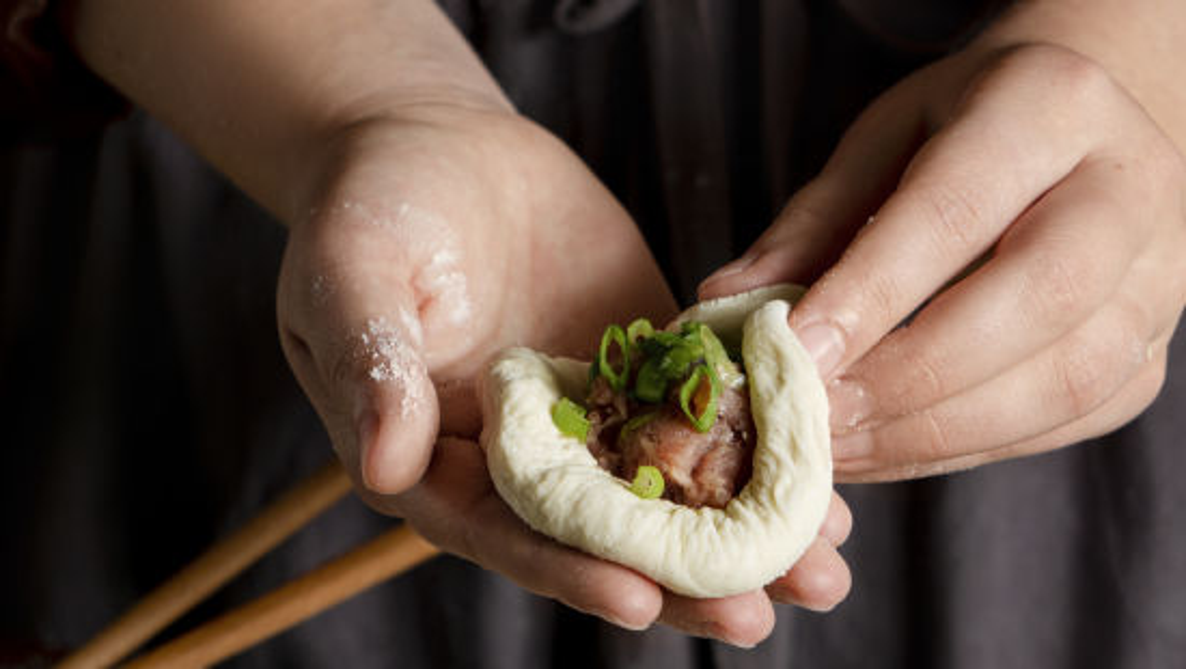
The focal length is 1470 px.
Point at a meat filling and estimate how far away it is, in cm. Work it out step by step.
Location: (673, 443)
Opposite edges: (589, 421), (751, 462)
Apparent span = sqrt((751 - 589)^2 + (462 - 421)^2) = 167 px
Actual span: about 4.2 cm
Distance from the camera = focal length * actual span / apparent span = 1470 * 4.2 / 167 = 37.0 cm
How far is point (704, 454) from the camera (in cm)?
36.8
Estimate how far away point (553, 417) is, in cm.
37.3
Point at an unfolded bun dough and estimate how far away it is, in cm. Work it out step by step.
Location: (658, 523)
Opposite edges: (490, 467), (831, 458)
Apparent span = sqrt((831 - 490)^2 + (467 - 458)^2) = 341 px
Actual span: about 8.2 cm
Distance from the camera = focal length * actual span / apparent span = 1470 * 8.2 / 341 = 35.3 cm
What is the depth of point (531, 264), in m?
0.43
